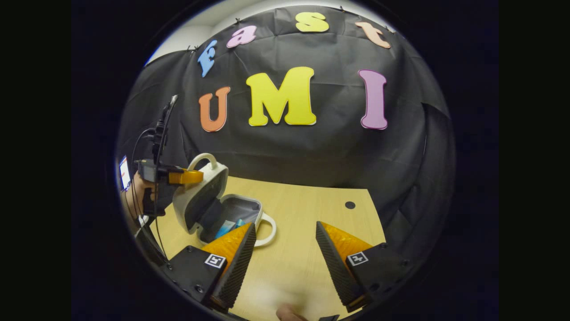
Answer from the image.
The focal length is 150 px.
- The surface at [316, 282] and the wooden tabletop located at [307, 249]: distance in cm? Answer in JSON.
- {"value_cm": 14.9}
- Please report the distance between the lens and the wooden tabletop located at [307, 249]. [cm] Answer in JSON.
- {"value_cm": 44.1}
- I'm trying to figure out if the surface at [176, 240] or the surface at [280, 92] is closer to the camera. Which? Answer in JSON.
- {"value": "surface at [176, 240]"}
